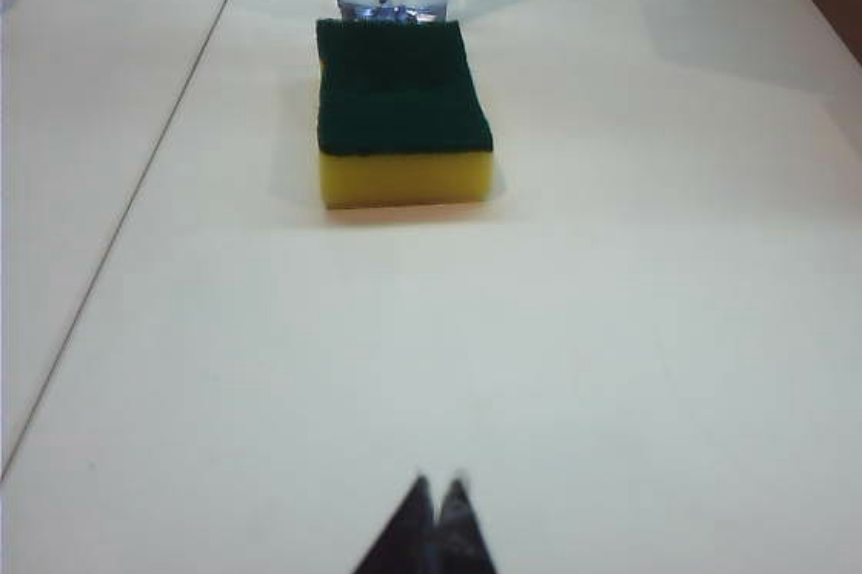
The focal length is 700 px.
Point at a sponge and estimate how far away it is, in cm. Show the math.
Location: (405, 139)
Edges: (319, 113), (482, 113)
Size in pixels = 482 - 319 = 163 px
True size ~ 6.8 cm
Depth = focal length * true size / size in pixels = 700 * 6.8 / 163 = 29.2 cm
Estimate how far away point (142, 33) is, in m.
0.38
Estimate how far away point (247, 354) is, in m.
0.23
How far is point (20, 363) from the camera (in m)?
0.22
